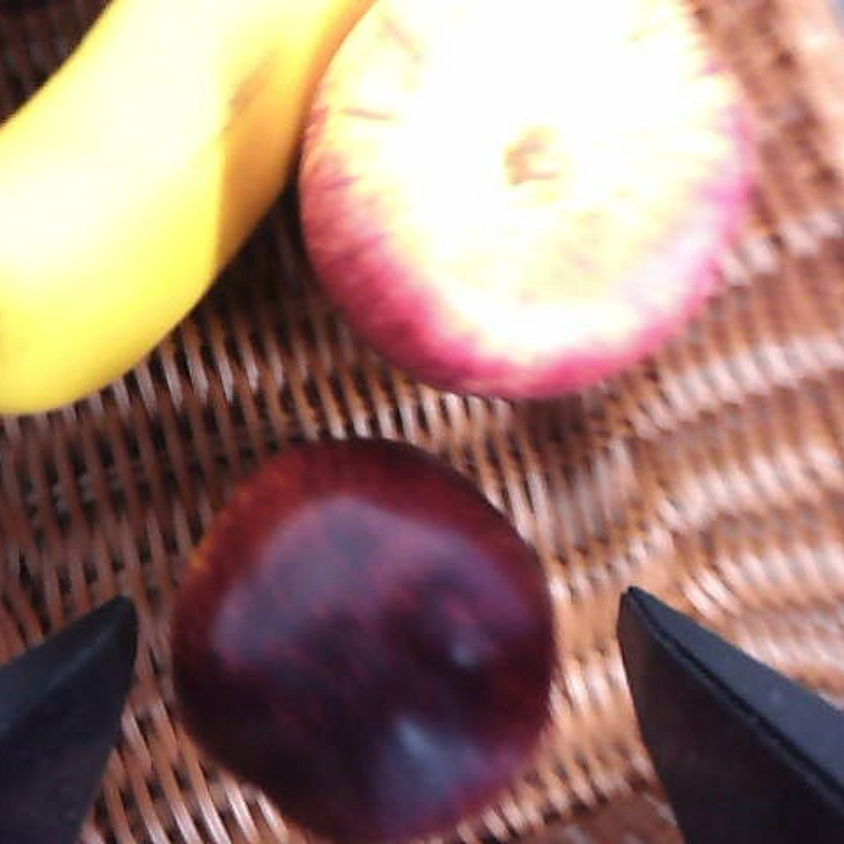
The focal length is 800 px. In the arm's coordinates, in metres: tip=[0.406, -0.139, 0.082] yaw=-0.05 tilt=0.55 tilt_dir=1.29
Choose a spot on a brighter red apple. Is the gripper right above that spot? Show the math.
Brighter red apple: at (526, 167)
Spot straight below the gripper: (387, 615)
Error right in the picture ≈ 0.017 m
Error up in the picture ≈ 0.063 m
Picture right, in the arm's axes = (cos(yaw), sin(yaw)) = (cos(-0.05), sin(-0.05)) = (0.999, -0.050)
Picture up, in the arm's axes = (-sin(yaw), cos(yaw)) = (0.050, 0.999)
Move = error right × picture right + error up × picture up = 0.017 × (0.999, -0.050) + 0.063 × (0.050, 0.999) = (0.020, 0.062) m
New position = tip + move = (0.406, -0.139) + (0.020, 0.062) = (0.426, -0.077) m
Distance to move = √(0.020² + 0.062²) = 0.065 m
Lined up (within 0.02 m)? 0.065 ≥ 0.02, so no
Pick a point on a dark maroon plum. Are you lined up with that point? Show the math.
Dark maroon plum: at (364, 646)
Spot straight below the gripper: (387, 615)
Error right in the picture ≈ -0.005 m
Error up in the picture ≈ -0.003 m
Picture right, in the arm's axes = (cos(yaw), sin(yaw)) = (cos(-0.05), sin(-0.05)) = (0.999, -0.050)
Picture up, in the arm's axes = (-sin(yaw), cos(yaw)) = (0.050, 0.999)
Move = error right × picture right + error up × picture up = -0.005 × (0.999, -0.050) + (-0.003) × (0.050, 0.999) = (-0.005, -0.003) m
New position = tip + move = (0.406, -0.139) + (-0.005, -0.003) = (0.401, -0.142) m
Distance to move = √((-0.005)² + (-0.003)²) = 0.006 m
Lined up (within 0.02 m)? 0.006 < 0.02, so yes
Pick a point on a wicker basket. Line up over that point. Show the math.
Wicker basket: at (744, 479)
Spot straight below the gripper: (387, 615)
Error right in the picture ≈ 0.075 m
Error up in the picture ≈ 0.024 m
Picture right, in the arm's axes = (cos(yaw), sin(yaw)) = (cos(-0.05), sin(-0.05)) = (0.999, -0.050)
Picture up, in the arm's axes = (-sin(yaw), cos(yaw)) = (0.050, 0.999)
Move = error right × picture right + error up × picture up = 0.075 × (0.999, -0.050) + 0.024 × (0.050, 0.999) = (0.076, 0.020) m
New position = tip + move = (0.406, -0.139) + (0.076, 0.020) = (0.482, -0.119) m
Distance to move = √(0.076² + 0.020²) = 0.079 m
Already lined up (within 0.02 m)? 0.079 ≥ 0.02, so no
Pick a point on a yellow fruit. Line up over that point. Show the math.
Yellow fruit: at (88, 224)
Spot straight below the gripper: (387, 615)
Error right in the picture ≈ -0.043 m
Error up in the picture ≈ 0.053 m
Picture right, in the arm's axes = (cos(yaw), sin(yaw)) = (cos(-0.05), sin(-0.05)) = (0.999, -0.050)
Picture up, in the arm's axes = (-sin(yaw), cos(yaw)) = (0.050, 0.999)
Move = error right × picture right + error up × picture up = -0.043 × (0.999, -0.050) + 0.053 × (0.050, 0.999) = (-0.040, 0.055) m
New position = tip + move = (0.406, -0.139) + (-0.040, 0.055) = (0.366, -0.084) m
Distance to move = √((-0.040)² + 0.055²) = 0.068 m
Already lined up (within 0.02 m)? 0.068 ≥ 0.02, so no
